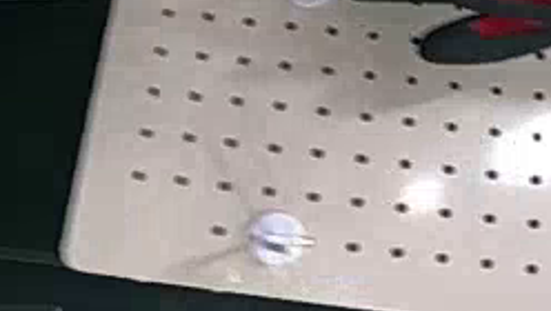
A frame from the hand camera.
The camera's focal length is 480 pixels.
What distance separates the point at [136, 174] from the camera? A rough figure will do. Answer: Approximately 32 centimeters
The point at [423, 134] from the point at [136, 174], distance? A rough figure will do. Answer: Approximately 19 centimeters
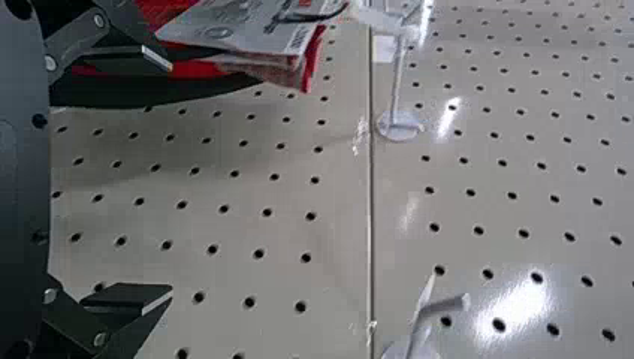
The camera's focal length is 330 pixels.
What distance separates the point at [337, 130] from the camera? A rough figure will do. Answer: Approximately 26 centimeters
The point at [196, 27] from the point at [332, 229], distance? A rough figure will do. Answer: Approximately 15 centimeters
